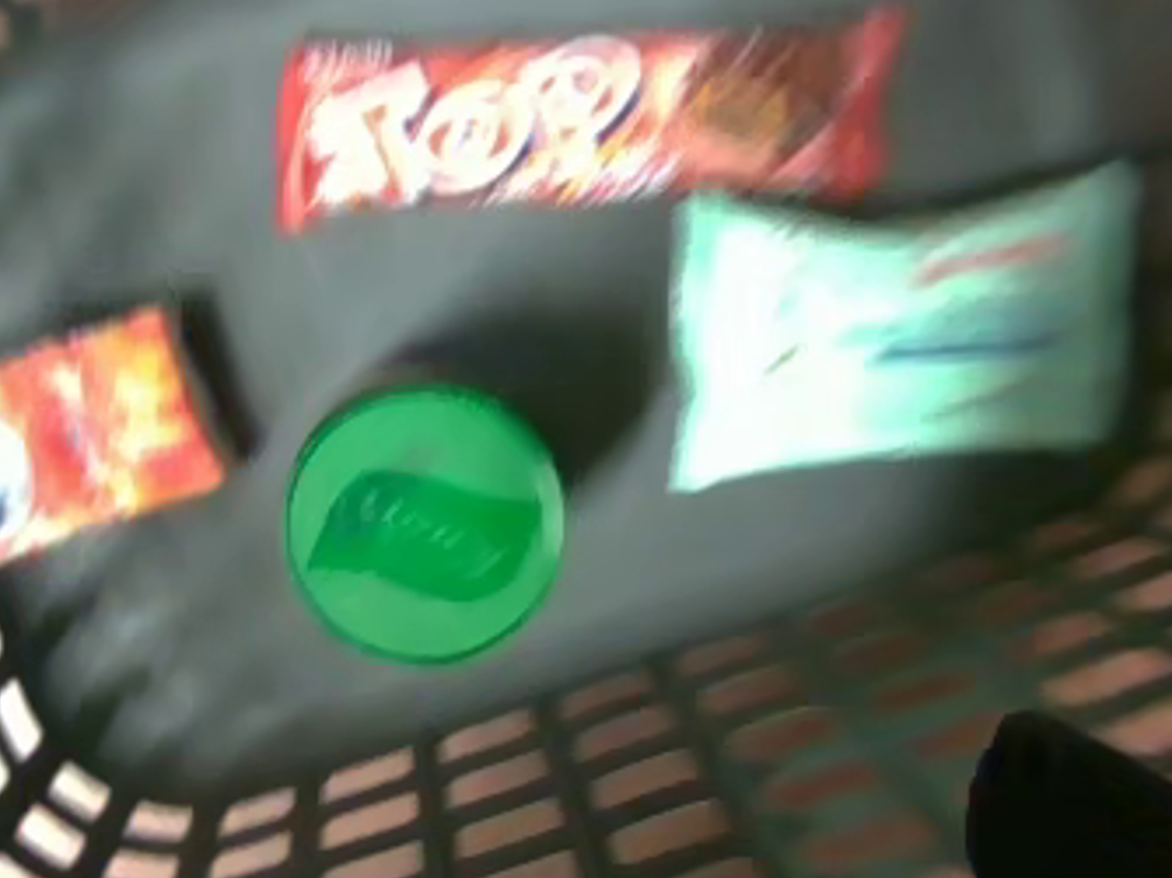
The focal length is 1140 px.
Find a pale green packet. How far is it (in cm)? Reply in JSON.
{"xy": [925, 334], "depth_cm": 32.1}
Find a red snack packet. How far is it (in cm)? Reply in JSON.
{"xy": [599, 120], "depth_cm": 32.0}
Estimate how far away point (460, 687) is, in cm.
34.6
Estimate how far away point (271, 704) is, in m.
0.35
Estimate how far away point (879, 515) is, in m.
0.34
